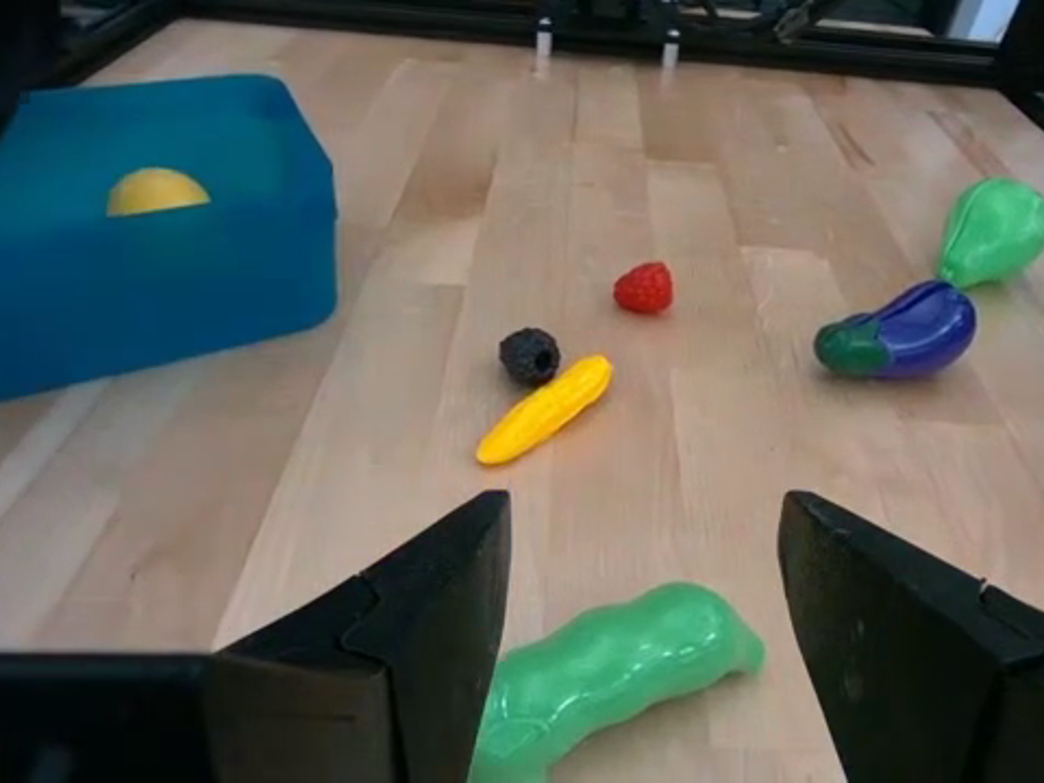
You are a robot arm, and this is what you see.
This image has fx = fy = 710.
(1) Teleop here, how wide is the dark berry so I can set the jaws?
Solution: 1 inch
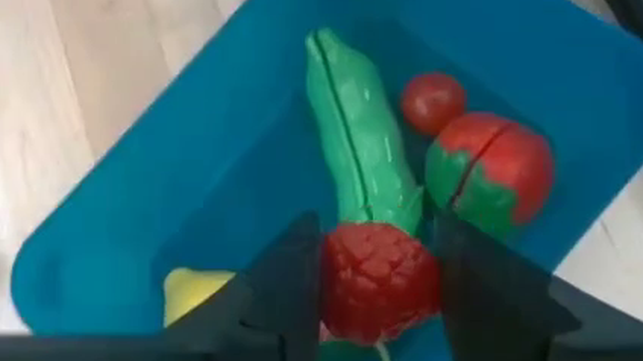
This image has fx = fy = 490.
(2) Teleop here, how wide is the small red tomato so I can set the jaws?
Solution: 1 inch
